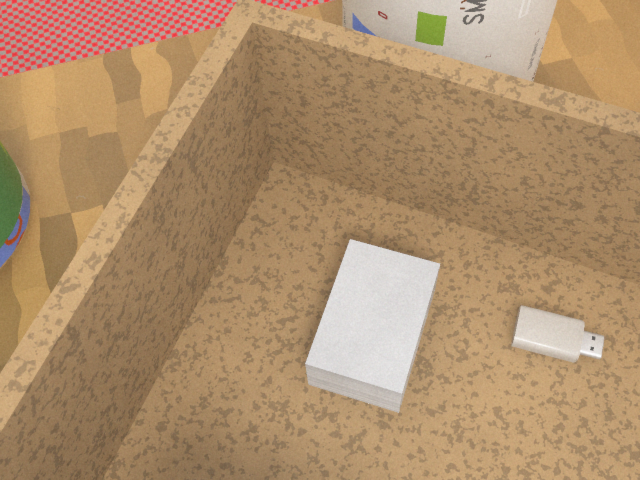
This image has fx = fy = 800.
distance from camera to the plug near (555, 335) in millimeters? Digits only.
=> 254
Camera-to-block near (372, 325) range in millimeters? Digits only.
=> 245
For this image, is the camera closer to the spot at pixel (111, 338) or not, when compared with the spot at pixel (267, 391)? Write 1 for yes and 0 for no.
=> 1
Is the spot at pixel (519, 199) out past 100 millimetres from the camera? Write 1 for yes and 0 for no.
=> 1
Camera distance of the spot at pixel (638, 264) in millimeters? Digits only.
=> 259
